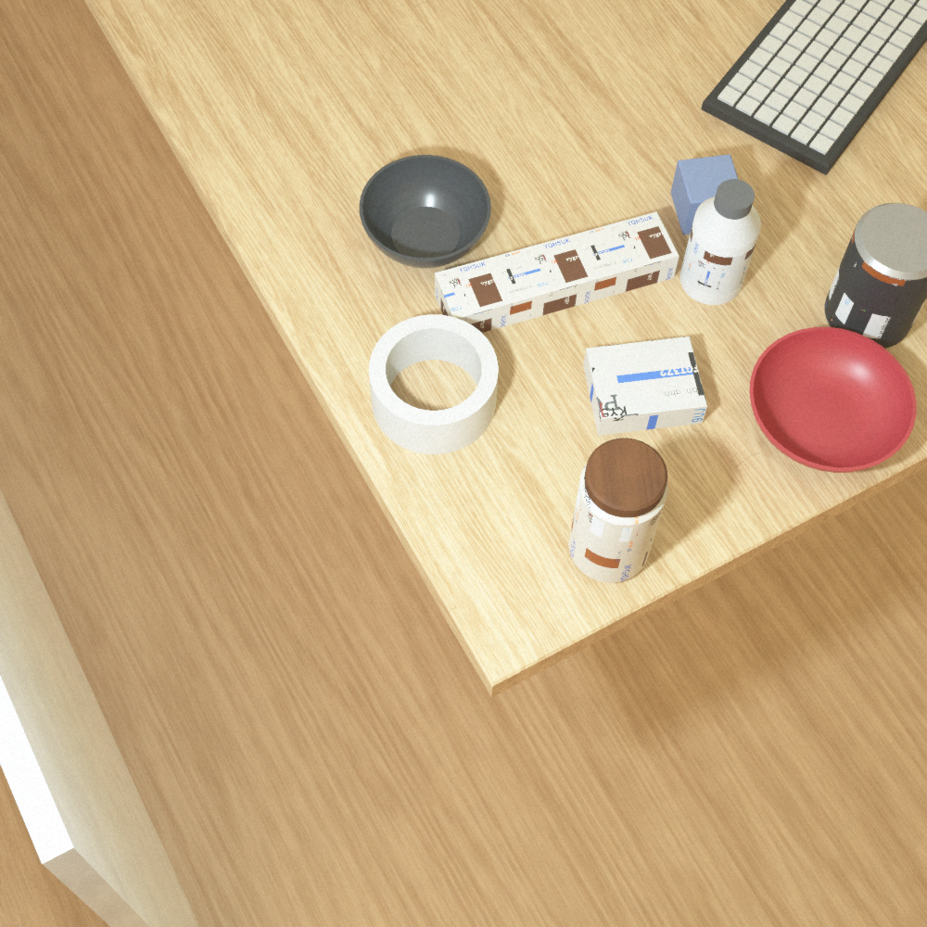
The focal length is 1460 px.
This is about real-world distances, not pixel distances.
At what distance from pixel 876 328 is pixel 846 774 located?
0.780m

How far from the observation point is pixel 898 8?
1.379 metres

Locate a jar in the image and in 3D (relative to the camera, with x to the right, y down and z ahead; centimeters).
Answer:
[617, 510], at (10.7, 3.2, 101.1)

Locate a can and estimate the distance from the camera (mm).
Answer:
(882, 274), 1131 mm

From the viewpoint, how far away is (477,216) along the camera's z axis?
1.254 meters

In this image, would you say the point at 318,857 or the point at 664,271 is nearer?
the point at 664,271

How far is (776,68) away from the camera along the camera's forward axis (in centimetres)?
134.3

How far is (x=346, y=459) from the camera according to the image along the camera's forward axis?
1975mm

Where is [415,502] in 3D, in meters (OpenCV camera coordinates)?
(-0.038, 0.031, 1.151)

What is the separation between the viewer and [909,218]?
1150 mm

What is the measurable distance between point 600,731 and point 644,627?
0.498ft

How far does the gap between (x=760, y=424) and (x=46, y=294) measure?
4.179ft

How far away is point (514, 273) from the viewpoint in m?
1.212

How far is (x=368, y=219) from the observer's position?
1243mm

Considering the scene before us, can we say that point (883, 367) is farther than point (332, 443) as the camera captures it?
No

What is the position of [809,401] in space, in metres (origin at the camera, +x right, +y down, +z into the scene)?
(0.283, -0.050, 1.194)

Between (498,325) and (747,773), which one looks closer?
(498,325)

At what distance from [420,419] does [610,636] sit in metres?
0.805

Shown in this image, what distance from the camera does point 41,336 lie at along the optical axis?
2058 millimetres
